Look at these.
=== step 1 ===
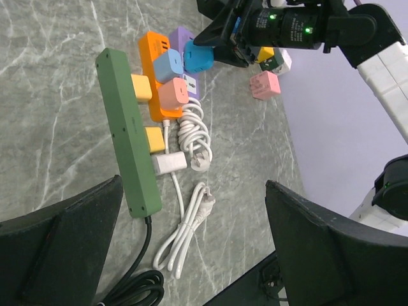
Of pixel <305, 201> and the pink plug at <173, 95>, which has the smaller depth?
pixel <305, 201>
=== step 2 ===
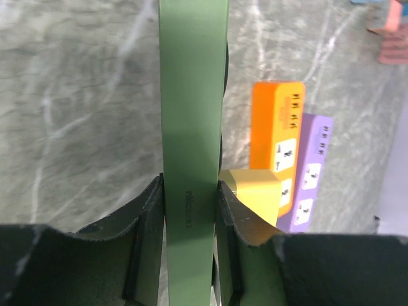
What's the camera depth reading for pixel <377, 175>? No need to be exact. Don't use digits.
twenty-four inches
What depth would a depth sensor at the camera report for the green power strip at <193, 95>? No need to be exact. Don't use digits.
four inches
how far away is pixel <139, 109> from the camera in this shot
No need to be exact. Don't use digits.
eight inches
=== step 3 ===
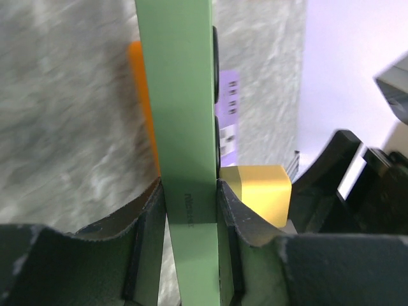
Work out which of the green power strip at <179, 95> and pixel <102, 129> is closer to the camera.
the green power strip at <179, 95>
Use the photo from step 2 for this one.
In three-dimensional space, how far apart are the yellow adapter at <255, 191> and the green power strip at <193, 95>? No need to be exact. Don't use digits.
three inches
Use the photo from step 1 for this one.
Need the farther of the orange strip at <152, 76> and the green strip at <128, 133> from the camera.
the orange strip
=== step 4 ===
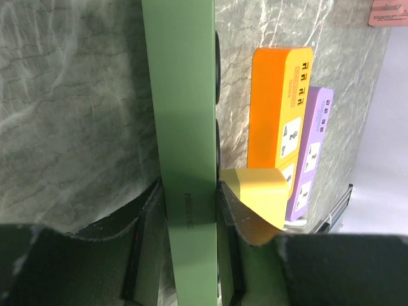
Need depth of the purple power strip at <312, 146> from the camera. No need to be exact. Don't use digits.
eleven inches
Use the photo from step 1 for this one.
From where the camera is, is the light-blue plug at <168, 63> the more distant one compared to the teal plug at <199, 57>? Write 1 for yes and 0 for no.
0
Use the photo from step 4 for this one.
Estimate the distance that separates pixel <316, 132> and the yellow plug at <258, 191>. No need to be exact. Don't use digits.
six inches
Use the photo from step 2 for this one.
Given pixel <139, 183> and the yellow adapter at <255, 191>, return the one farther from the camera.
pixel <139, 183>
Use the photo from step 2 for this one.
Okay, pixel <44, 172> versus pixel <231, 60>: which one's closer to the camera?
pixel <44, 172>
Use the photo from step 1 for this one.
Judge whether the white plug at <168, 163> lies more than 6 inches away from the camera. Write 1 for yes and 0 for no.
1
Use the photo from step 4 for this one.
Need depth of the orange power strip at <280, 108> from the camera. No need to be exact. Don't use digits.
eight inches
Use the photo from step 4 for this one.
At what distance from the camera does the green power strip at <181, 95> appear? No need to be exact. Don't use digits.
four inches
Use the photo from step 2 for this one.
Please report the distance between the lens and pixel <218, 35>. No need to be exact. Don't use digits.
four inches
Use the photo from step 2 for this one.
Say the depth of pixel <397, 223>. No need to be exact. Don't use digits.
twenty-six inches
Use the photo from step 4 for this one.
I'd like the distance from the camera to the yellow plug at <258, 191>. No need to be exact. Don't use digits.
six inches
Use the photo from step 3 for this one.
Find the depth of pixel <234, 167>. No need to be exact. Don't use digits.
seven inches
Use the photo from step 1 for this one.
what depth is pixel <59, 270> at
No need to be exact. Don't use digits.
three inches
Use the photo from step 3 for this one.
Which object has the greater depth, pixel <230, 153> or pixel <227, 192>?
pixel <230, 153>
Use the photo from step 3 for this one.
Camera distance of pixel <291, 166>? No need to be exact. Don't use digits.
twenty-nine inches
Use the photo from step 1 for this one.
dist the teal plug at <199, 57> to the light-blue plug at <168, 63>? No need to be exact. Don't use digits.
three inches
